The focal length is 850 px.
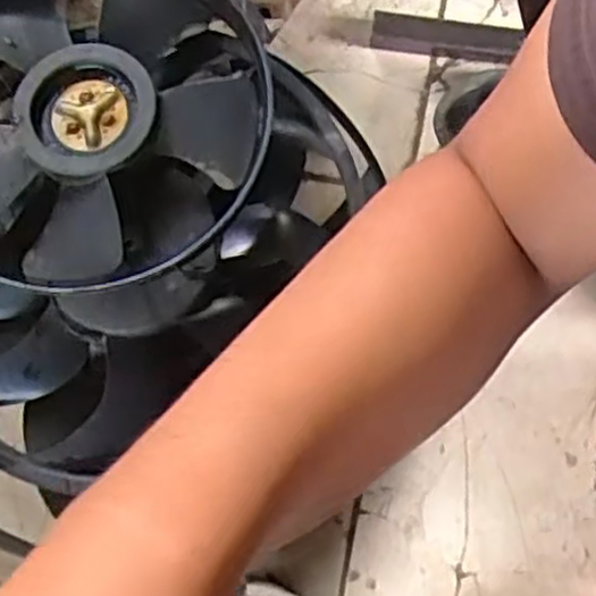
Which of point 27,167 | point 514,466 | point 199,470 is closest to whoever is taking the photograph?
point 199,470

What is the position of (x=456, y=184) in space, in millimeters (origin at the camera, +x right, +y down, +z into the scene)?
(70, -50, 368)

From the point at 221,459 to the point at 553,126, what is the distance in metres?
0.18

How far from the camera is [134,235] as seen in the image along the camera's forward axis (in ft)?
2.38

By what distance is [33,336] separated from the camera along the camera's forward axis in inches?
28.40

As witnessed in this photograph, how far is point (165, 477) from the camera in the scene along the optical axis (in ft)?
0.86

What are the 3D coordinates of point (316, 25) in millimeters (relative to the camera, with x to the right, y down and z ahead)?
(17, -259, 785)

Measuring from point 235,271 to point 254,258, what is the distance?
20 mm

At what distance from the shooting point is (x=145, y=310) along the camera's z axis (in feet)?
2.35

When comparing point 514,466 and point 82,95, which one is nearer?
point 82,95

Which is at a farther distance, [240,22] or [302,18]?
[302,18]

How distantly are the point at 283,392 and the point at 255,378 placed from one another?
0.039 ft

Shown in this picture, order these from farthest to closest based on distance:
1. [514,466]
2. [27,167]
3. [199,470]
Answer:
[514,466], [27,167], [199,470]

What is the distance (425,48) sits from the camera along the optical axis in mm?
772

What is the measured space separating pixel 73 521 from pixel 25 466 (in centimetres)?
46.9

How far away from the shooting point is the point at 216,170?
2.266 feet

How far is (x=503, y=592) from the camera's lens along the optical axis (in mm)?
763

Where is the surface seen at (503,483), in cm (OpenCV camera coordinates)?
(18.5, 16.4, 77.6)

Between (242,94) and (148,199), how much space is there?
118mm

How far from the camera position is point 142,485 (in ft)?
0.86

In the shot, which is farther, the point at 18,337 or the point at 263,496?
the point at 18,337

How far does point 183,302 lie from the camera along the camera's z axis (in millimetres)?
714

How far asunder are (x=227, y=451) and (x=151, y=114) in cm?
48.2
